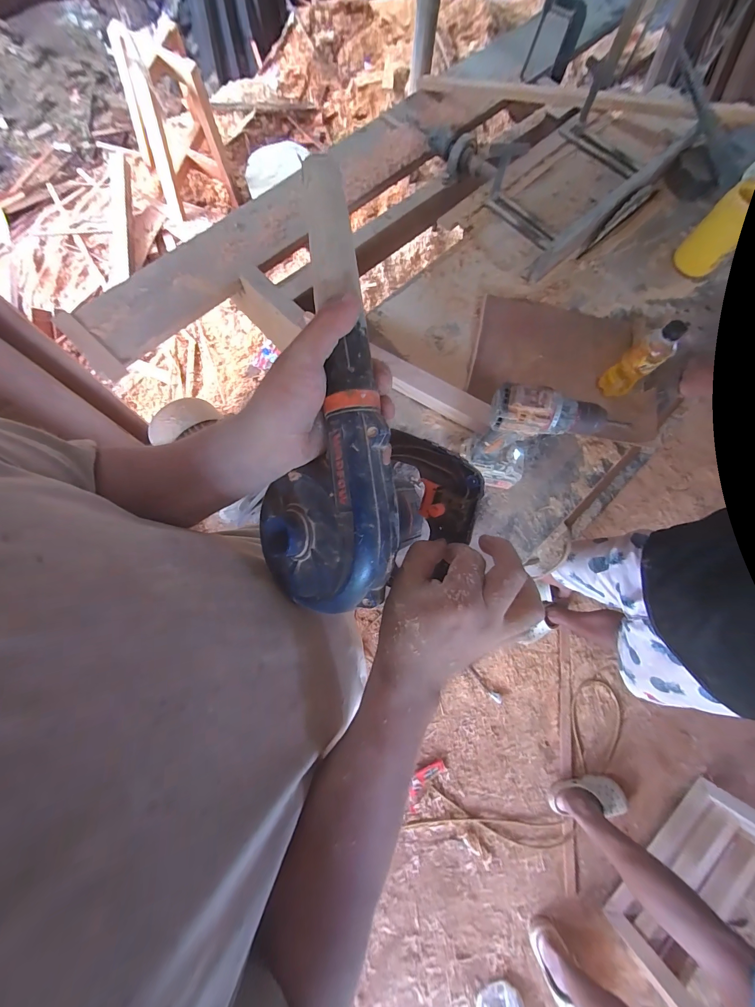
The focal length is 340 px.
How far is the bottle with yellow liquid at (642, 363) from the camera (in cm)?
62.9
